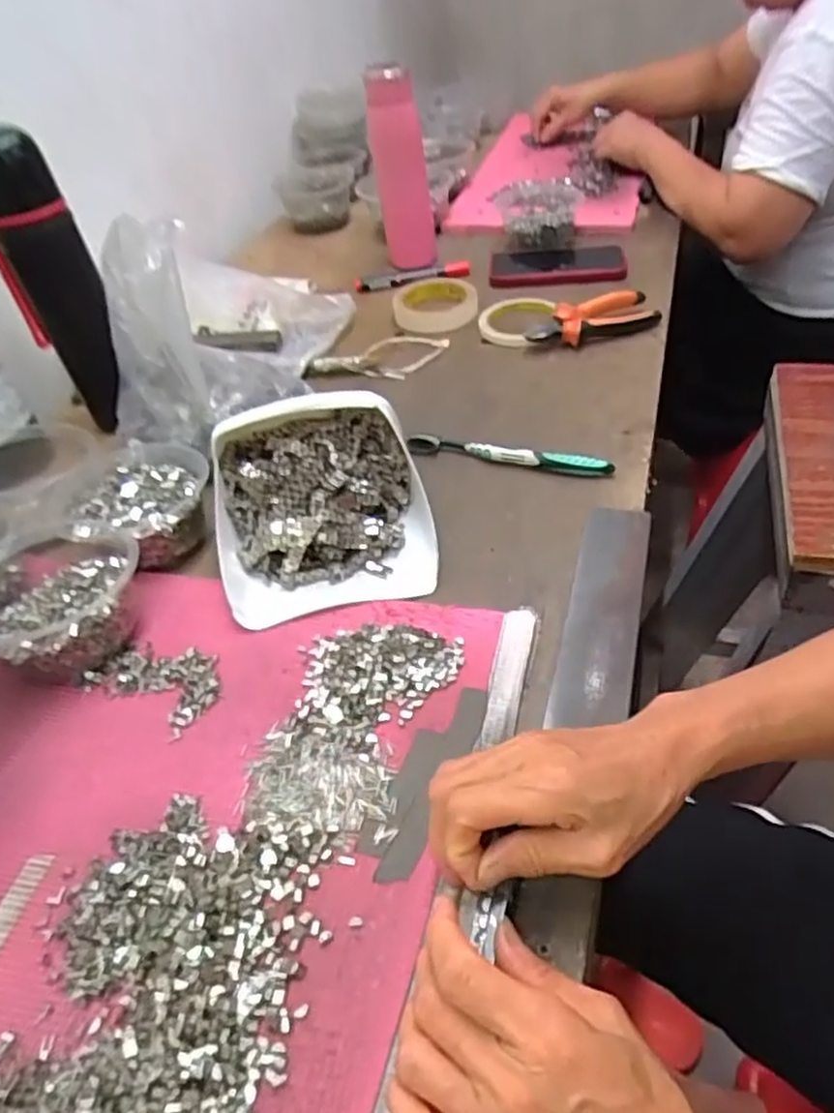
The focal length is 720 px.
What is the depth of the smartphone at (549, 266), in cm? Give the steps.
Edge pixels: (488, 271), (626, 262)
True size across the line of sight ≈ 17.3 cm
Apparent size = sqrt((626 - 488)^2 + (271 - 262)^2) = 138 px
Distance from the camera = focal length * true size / apparent size = 720 * 17.3 / 138 = 90.3 cm
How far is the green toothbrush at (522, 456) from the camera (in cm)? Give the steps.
Edge pixels: (406, 443), (614, 471)
True size across the line of sight ≈ 18.2 cm
Apparent size = sqrt((614 - 406)^2 + (471 - 443)^2) = 210 px
Distance from the camera = focal length * true size / apparent size = 720 * 18.2 / 210 = 62.4 cm
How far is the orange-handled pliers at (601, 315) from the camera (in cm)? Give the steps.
Edge pixels: (527, 342), (659, 311)
True size across the line of sight ≈ 14.5 cm
Apparent size = sqrt((659 - 527)^2 + (342 - 311)^2) = 136 px
Distance from the camera = focal length * true size / apparent size = 720 * 14.5 / 136 = 76.8 cm
